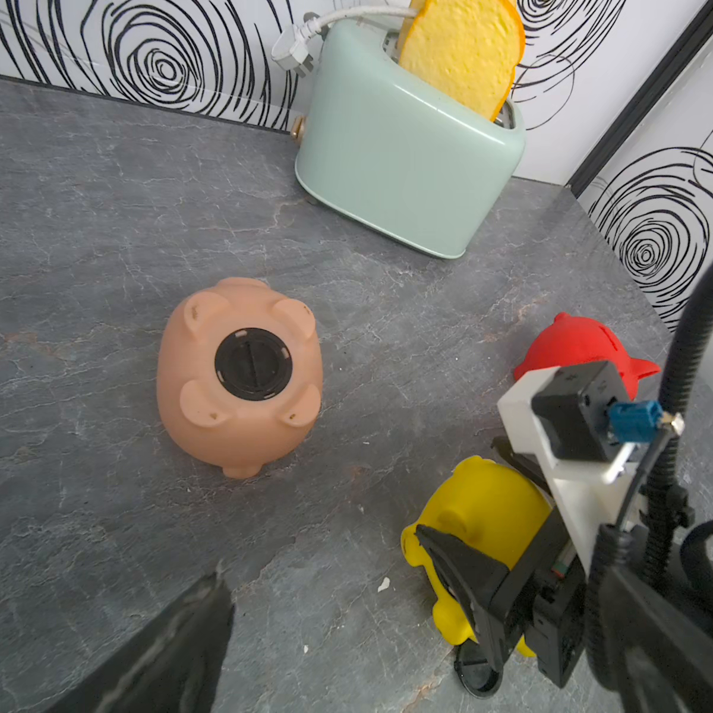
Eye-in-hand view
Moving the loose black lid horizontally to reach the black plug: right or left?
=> left
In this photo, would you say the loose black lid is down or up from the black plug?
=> down
